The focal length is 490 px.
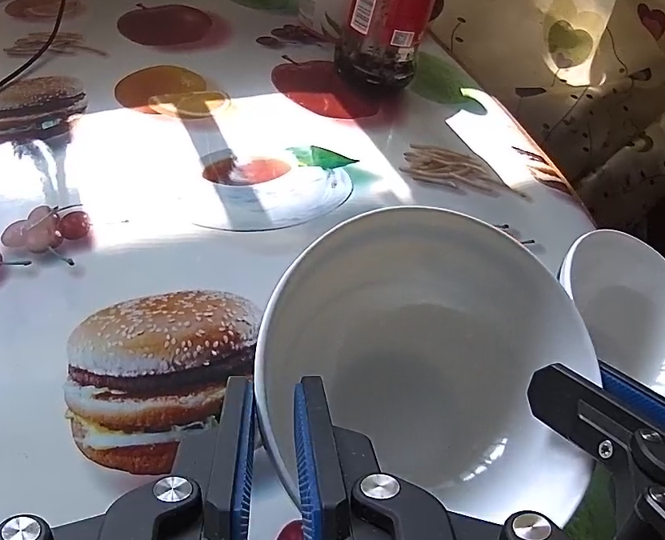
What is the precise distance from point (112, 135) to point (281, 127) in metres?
0.108

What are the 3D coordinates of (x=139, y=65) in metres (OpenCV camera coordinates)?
(-0.140, -0.154, 0.324)

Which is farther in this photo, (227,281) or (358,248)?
(227,281)

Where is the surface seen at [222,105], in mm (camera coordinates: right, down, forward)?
(-72, -111, 312)

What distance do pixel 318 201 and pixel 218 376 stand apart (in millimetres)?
120

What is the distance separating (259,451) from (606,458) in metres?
0.130

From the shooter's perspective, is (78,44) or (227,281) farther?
(78,44)

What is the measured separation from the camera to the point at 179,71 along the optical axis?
0.327m

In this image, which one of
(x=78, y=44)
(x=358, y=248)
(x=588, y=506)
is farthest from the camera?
(x=78, y=44)

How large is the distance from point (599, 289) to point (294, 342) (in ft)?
0.569

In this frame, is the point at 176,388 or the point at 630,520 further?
the point at 176,388

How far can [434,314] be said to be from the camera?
172mm

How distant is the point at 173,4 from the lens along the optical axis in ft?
1.299

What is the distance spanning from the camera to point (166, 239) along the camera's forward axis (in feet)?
0.774

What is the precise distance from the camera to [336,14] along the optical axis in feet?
1.215

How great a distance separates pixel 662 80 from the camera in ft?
1.560

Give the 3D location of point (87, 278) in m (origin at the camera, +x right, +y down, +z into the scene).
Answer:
(-0.115, 0.004, 0.211)

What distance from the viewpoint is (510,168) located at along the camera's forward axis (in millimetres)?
346

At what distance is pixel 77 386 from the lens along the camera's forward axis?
0.592 feet

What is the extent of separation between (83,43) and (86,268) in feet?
0.758

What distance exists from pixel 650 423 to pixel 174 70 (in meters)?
0.351

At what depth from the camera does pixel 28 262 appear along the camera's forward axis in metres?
0.207

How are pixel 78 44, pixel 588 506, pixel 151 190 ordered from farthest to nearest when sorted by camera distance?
pixel 78 44 > pixel 151 190 > pixel 588 506
